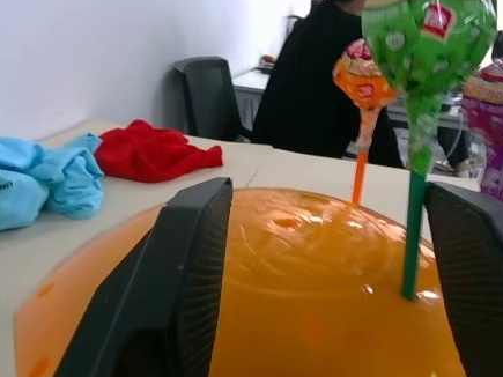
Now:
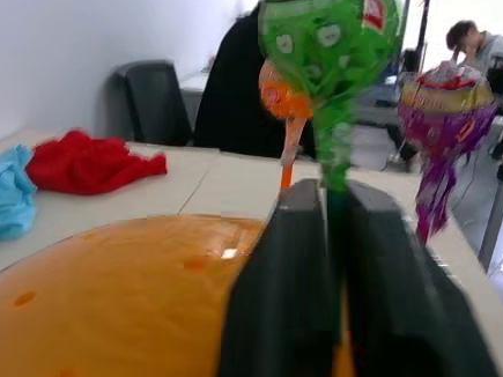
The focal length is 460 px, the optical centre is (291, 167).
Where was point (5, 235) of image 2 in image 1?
[77, 214]
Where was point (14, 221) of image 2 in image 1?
[85, 202]
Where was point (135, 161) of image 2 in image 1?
[194, 151]
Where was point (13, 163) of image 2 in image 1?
[84, 149]
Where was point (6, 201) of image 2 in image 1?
[78, 184]
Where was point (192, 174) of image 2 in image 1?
[247, 167]
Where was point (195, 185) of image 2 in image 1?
[250, 177]
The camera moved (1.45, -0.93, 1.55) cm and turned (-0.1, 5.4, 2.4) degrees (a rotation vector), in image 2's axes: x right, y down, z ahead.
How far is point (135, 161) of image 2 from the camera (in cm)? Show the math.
In image 1: (194, 151)
Lens distortion: small
Without the rotation = (194, 151) rotated by (0.1, -5.4, -2.4) degrees = (147, 155)
Parallax in x = 147 - 135 = 12 px
Pixels from centre = 147 - 291 = -144 px
Depth = (focal length * move right - pixels from centre * move ahead) / parallax = (460 * 1.45 - (-144) * 1.55) / 12 = (667 - (-223.2)) / 12 = 890.2 / 12 = 74.2 cm
